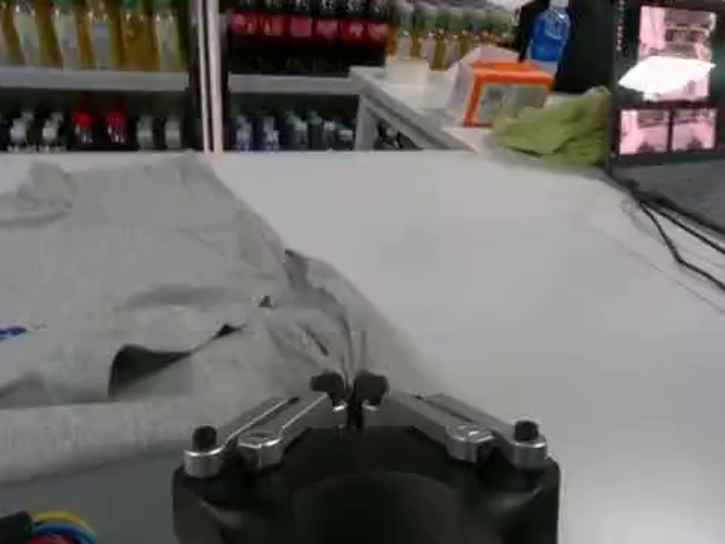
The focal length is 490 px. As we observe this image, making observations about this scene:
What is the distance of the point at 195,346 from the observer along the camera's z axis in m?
0.257

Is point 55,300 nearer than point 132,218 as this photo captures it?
Yes

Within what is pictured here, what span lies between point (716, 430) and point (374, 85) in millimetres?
909

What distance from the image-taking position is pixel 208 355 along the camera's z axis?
0.252 m

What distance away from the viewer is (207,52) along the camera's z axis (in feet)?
3.535

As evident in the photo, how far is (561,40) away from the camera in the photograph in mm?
933

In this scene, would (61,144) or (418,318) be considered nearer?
(418,318)

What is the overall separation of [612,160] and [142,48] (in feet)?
3.458

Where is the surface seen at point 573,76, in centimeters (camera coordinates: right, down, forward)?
(50.3, -46.6, 119.4)

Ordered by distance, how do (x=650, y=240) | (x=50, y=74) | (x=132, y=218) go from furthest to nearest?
(x=50, y=74)
(x=650, y=240)
(x=132, y=218)

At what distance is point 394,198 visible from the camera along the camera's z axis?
0.533m

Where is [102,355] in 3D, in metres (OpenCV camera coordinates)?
(-0.128, 0.041, 0.233)

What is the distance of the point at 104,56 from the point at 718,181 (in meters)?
1.237

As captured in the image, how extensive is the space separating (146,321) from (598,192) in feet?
1.868

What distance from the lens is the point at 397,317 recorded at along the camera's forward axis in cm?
35.4

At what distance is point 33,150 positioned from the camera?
1.147 meters

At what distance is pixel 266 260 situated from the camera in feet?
1.146

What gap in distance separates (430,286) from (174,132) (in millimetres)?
1108

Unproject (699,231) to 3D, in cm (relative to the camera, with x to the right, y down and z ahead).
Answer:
(37.3, -4.5, 55.8)

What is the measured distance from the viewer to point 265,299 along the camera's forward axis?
1.034 feet

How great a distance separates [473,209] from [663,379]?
0.260 m

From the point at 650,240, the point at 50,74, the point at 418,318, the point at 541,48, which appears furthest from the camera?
the point at 50,74

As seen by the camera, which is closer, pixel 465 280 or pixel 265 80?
pixel 465 280
